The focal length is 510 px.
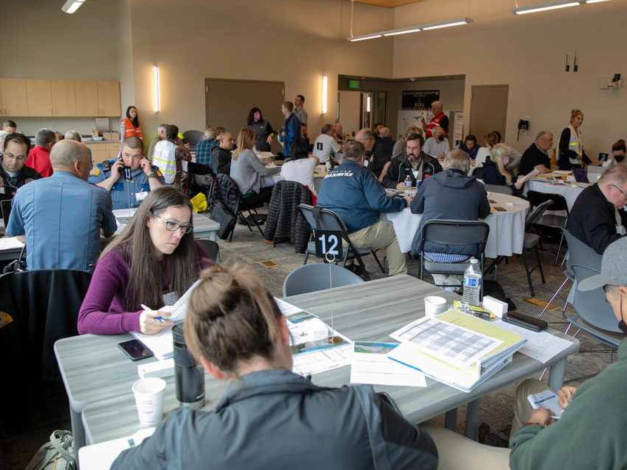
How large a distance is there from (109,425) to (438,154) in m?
8.29

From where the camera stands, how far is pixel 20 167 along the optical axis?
4.51 meters

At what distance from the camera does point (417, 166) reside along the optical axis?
238 inches

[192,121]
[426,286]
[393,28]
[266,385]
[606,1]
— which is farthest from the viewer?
[393,28]

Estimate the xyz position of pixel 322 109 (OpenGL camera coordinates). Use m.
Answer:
(0.22, 3.09, -12.68)

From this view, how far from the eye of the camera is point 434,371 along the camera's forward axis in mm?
1696

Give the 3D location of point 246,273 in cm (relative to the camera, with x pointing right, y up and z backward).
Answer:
(-16, -9, -122)

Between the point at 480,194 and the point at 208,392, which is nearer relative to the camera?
the point at 208,392

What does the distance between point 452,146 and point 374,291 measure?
10.8 meters

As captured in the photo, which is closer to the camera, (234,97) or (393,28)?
(234,97)

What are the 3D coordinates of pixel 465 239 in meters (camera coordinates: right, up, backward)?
(1.18, -0.03, -3.95)

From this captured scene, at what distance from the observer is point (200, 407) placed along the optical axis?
1.52 m

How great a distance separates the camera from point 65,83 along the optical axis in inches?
413

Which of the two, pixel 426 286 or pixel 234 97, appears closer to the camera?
pixel 426 286

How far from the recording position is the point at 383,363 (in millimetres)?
1791

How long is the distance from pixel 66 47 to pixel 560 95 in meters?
10.0

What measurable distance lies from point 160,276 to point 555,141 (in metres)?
9.96

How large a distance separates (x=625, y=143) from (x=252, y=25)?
7736mm

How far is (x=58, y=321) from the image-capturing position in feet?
8.30

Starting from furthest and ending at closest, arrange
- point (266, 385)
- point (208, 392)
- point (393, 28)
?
point (393, 28), point (208, 392), point (266, 385)

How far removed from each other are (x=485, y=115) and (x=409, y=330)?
10.6 m

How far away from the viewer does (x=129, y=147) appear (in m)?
4.46

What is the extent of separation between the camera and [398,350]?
72.2 inches
